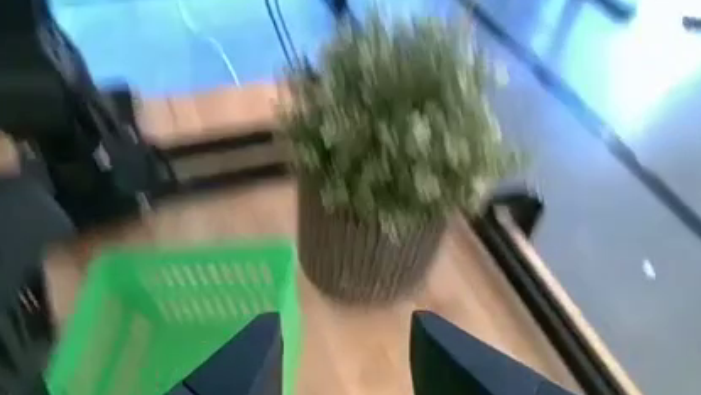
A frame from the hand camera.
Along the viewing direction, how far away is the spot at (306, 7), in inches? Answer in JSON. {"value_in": 110.7}
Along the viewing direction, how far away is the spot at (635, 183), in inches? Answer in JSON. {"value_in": 84.2}
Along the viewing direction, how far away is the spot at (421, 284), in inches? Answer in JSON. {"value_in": 20.0}
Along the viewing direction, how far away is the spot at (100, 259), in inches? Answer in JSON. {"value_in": 16.2}
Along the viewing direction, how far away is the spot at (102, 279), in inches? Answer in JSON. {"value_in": 15.9}
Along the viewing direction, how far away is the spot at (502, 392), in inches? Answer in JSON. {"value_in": 2.8}
